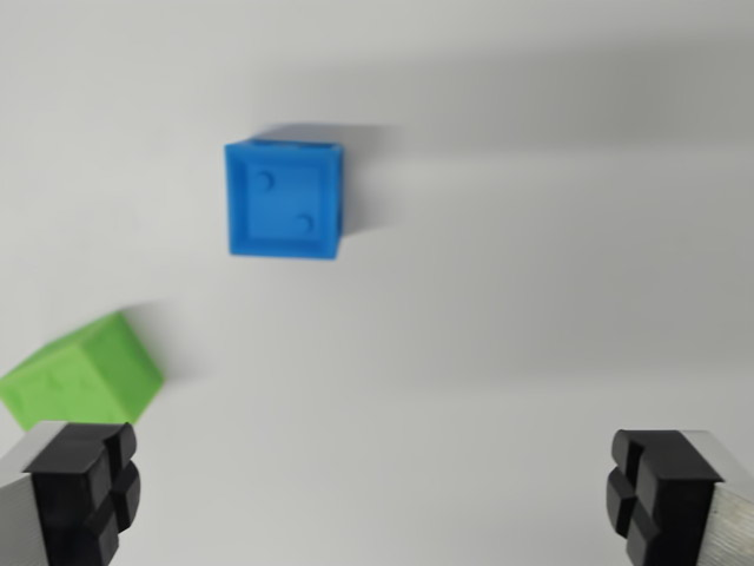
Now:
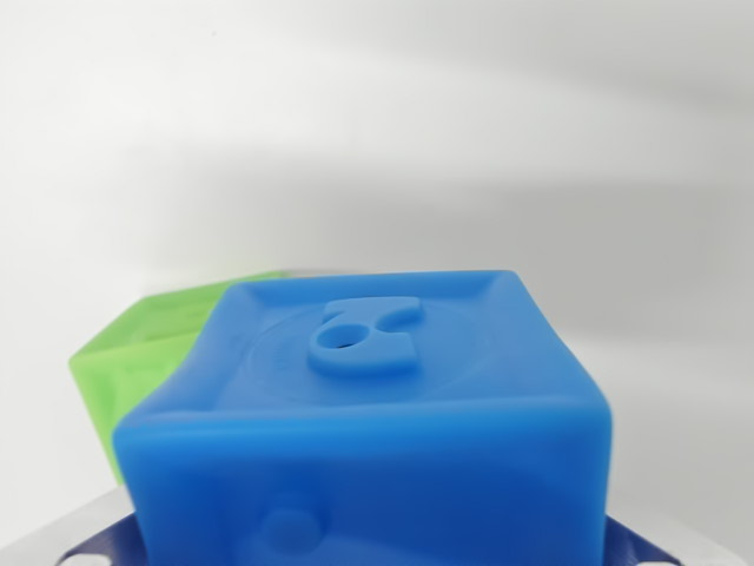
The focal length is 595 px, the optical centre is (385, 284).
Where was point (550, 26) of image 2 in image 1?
[222, 136]
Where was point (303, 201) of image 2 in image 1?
[117, 265]
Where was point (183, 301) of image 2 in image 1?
[62, 340]
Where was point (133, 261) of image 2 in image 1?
[32, 324]
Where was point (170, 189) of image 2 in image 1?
[40, 277]
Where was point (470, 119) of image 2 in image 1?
[197, 197]
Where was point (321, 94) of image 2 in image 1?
[108, 203]
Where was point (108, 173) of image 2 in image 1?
[4, 277]
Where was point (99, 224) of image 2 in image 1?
[6, 307]
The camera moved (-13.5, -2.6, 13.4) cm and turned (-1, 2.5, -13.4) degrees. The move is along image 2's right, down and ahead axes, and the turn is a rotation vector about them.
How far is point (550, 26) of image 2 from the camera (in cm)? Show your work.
Same point in image 1: (222, 136)
Lens distortion: small
Corrected for the turn = (222, 136) rotated by (1, -2.5, 13.4) degrees = (234, 86)
Shift in x = 234 - 550 = -316 px
Pixels from centre = 234 - 385 = -151 px
Depth = (focal length × move right - pixels from centre × move ahead) / shift = (595 × (-13.5) - (-151) × 13.4) / (-316) = (-8032.5 - (-2023.4)) / (-316) = -6009.1 / (-316) = 19.0 cm
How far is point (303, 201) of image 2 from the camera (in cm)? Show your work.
Same point in image 1: (117, 265)
Lens distortion: small
Corrected for the turn = (117, 265) rotated by (1, -2.5, 13.4) degrees = (98, 188)
Shift in x = 98 - 303 = -205 px
Pixels from centre = 98 - 385 = -287 px
Depth = (focal length × move right - pixels from centre × move ahead) / shift = (595 × (-13.5) - (-287) × 13.4) / (-205) = (-8032.5 - (-3845.8)) / (-205) = -4186.7 / (-205) = 20.4 cm
